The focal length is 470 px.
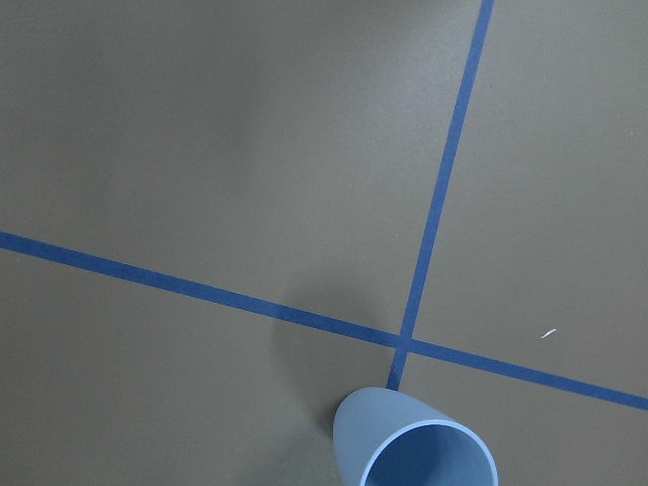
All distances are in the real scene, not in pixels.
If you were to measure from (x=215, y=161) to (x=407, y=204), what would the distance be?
0.471 feet

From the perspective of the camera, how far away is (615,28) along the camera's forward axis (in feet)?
1.306

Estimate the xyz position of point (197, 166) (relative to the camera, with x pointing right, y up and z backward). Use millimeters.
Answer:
(-86, 54, -321)

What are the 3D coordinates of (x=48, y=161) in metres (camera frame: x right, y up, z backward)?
(-0.177, 0.054, -0.301)

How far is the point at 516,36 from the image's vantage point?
37.7 cm

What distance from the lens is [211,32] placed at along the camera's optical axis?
1.063ft

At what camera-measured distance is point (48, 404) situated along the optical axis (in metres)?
0.299

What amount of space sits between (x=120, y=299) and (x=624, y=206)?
0.404 meters

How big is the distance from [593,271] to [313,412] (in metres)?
0.257

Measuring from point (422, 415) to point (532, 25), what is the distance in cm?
31.9

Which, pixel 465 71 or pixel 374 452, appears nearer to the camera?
pixel 374 452

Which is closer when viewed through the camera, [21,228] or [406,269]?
[21,228]

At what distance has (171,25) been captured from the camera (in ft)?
1.045

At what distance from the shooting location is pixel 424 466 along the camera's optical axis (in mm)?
304

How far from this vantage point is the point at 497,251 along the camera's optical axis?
0.371 metres

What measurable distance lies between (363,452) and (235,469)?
122 millimetres

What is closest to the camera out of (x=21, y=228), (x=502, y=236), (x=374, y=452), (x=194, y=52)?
(x=374, y=452)

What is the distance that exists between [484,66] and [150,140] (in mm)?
258

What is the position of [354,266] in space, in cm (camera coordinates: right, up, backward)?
(2.2, -1.5, -34.5)

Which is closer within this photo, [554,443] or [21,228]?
[21,228]

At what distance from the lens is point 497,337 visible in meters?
0.370

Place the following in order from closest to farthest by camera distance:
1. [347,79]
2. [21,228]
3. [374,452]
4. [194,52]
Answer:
[374,452]
[21,228]
[194,52]
[347,79]

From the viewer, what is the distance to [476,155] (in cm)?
36.8
